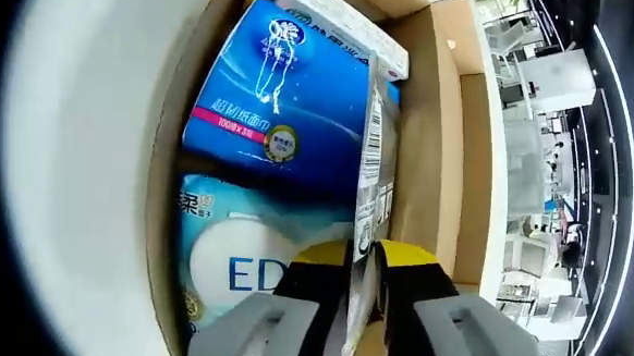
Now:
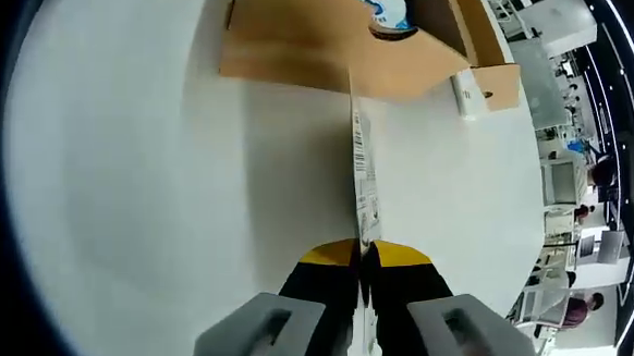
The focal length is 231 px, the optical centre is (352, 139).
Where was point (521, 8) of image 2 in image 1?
[523, 59]
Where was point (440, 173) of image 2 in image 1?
hidden
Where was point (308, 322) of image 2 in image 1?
on the gripper
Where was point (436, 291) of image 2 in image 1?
on the gripper
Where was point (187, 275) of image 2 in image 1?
out of view
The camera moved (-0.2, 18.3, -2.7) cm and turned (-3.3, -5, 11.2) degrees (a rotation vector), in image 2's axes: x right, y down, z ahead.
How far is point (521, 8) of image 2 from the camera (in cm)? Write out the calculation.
Match in image 1: (523, 59)
Lens distortion: too large to triangulate
Depth by eye ≈ 320.2 cm
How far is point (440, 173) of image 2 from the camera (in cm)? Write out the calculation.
Match in image 1: hidden, so can't triangulate
Depth by eye ≈ 24.2 cm
